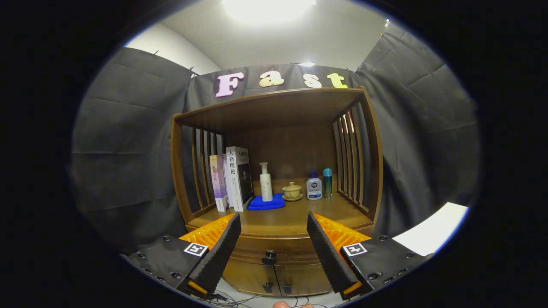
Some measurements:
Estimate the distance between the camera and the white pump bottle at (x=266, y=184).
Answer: 0.546 m
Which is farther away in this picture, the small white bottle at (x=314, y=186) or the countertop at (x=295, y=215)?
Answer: the small white bottle
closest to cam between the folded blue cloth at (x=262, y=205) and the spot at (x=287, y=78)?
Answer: the folded blue cloth at (x=262, y=205)
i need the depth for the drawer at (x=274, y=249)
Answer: 0.281 m
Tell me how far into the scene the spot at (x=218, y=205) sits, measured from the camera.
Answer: 0.455 m
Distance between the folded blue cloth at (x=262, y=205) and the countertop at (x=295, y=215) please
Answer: 0.136 m
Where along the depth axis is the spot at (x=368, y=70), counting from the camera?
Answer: 0.968 m
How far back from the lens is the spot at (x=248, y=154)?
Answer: 0.664 m
